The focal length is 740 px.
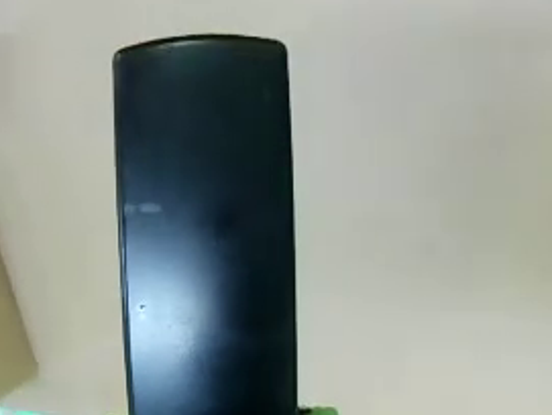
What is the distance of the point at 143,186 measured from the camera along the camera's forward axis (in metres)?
0.12

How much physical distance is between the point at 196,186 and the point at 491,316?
0.28 meters

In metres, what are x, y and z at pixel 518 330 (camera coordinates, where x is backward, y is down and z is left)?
(-0.353, 0.059, -0.121)

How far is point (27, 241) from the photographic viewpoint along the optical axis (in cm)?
46.6

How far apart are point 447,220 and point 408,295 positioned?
0.148 ft

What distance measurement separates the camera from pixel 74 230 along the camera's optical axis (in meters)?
0.45

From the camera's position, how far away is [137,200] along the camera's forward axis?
0.11m

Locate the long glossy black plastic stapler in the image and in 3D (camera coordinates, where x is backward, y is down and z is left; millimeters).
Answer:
[200,287], at (-114, 12, 12)

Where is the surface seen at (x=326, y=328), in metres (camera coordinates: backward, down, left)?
(-0.397, 0.065, -0.028)

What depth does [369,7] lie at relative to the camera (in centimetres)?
33.9

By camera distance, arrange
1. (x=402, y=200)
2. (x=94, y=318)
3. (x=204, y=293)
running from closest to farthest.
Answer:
(x=204, y=293) < (x=402, y=200) < (x=94, y=318)

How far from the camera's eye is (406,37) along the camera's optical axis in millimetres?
336

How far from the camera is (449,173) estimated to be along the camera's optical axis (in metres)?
0.35

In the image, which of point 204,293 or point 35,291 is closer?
point 204,293

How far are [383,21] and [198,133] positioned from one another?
243 mm

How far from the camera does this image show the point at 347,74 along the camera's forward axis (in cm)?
35.2

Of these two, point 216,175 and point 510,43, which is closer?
point 216,175

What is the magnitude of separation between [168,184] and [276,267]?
0.02 meters
